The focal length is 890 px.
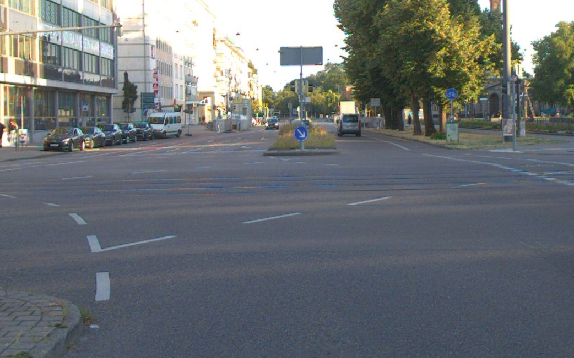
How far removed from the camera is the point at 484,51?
55.8 m

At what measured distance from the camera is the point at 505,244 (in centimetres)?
1101

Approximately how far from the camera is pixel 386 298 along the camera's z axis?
7.85 meters

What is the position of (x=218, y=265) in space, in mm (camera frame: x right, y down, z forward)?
(-718, 870, 9566)

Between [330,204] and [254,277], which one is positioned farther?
[330,204]

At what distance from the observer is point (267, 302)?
772cm

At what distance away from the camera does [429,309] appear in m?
7.36

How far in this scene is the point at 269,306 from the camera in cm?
762

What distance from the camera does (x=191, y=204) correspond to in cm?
1571

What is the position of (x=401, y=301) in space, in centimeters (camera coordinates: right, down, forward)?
(99, 100, 770)

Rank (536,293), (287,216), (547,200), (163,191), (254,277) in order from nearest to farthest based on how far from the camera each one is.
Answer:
(536,293)
(254,277)
(287,216)
(547,200)
(163,191)

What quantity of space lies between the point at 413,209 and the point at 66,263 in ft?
21.1

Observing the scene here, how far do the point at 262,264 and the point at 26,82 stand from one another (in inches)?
2355

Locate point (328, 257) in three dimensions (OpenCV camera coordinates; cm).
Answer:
(47, 84, 1007)

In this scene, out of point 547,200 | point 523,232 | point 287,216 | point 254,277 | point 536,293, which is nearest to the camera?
point 536,293

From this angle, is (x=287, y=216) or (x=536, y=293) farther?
(x=287, y=216)

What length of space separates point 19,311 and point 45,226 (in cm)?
652

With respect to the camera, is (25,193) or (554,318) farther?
(25,193)

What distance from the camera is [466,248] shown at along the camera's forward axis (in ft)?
34.6

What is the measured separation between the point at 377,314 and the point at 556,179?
13280mm

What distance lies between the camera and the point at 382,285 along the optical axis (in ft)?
27.7

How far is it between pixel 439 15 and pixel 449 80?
3.77 meters

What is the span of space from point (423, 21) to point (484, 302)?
47.3m
